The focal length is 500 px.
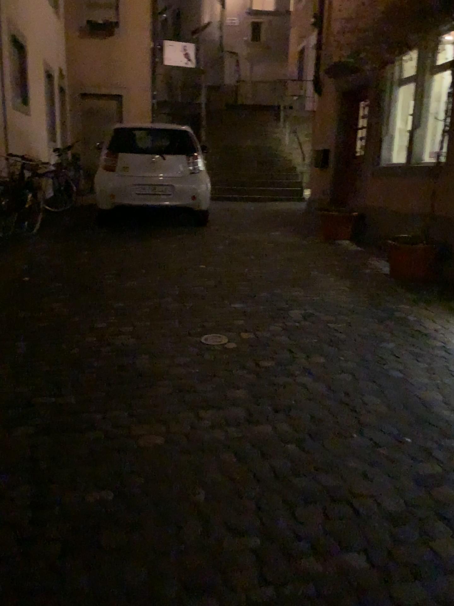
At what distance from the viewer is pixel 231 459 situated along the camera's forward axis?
2.16 m

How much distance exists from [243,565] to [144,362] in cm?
163

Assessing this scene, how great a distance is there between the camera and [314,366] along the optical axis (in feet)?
9.90

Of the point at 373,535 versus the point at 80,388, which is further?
the point at 80,388

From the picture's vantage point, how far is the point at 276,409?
2553 mm

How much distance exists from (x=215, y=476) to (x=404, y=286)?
3215 mm

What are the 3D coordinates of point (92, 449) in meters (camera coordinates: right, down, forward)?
(-0.59, 0.67, 2.21)

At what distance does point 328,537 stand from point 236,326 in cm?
200

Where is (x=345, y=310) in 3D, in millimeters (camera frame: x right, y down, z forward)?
(944, 109, 3977)

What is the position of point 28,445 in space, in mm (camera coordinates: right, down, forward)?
(-879, 661, 2232)

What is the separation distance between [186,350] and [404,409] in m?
1.37

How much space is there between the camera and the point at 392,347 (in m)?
3.31

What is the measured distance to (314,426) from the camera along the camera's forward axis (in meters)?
2.41

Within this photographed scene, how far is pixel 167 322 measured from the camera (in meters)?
3.72

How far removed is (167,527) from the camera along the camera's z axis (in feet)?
5.86

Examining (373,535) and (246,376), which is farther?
(246,376)

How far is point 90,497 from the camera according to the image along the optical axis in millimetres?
1933

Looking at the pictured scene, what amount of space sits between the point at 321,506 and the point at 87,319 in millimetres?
2407

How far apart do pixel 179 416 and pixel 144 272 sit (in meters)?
2.66

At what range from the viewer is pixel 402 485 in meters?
2.00
